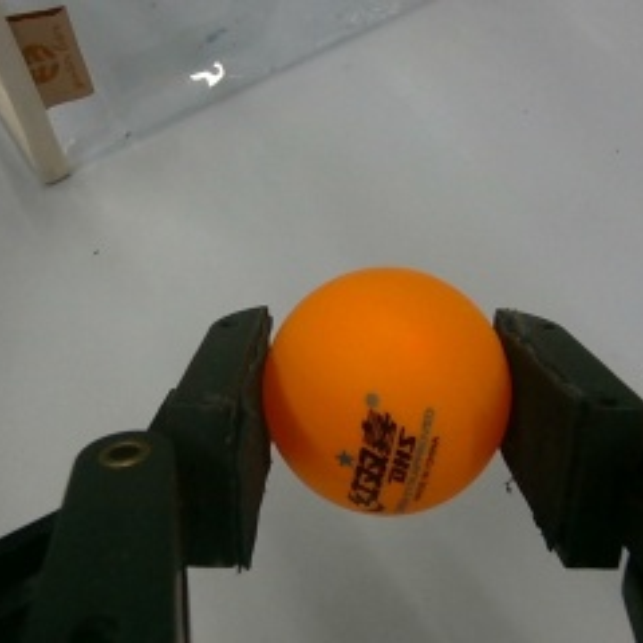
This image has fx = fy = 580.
Query: how wide would u say the orange ball is
Use a full sentence.
Result: The orange ball has a width of 3.3 centimeters.
Query: How far does the camera sit from the orange ball? Use a full sentence.
Result: From where the picture was taken, the orange ball is about 6.5 centimeters away.
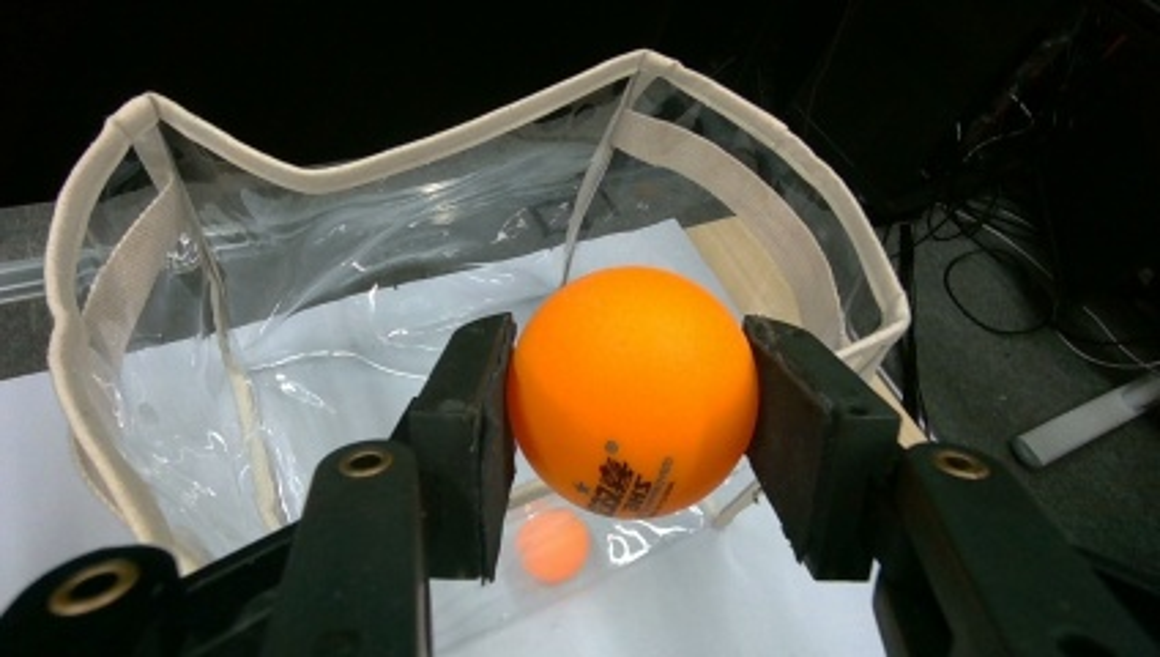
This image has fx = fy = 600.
Query: How far does the camera sit from the orange ball near (554, 540)? Use a full sentence.
Result: From where the picture was taken, the orange ball near (554, 540) is about 32.9 centimeters away.
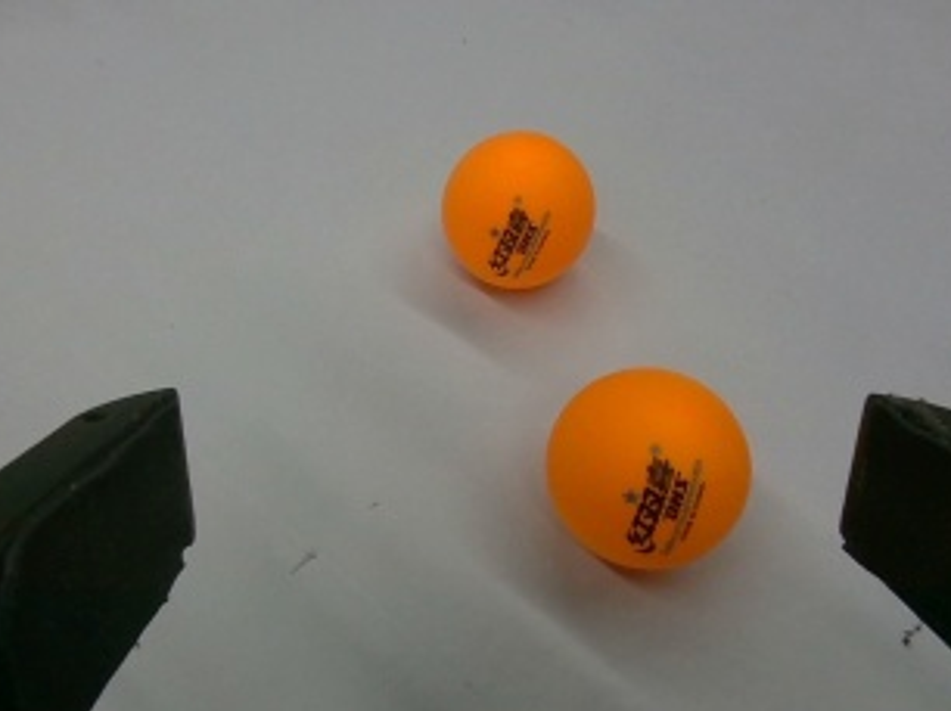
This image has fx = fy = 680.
Query: How far does the camera sit from the ball near (651, 457)? Use a full sentence.
Result: From where the picture was taken, the ball near (651, 457) is about 11.8 centimeters away.
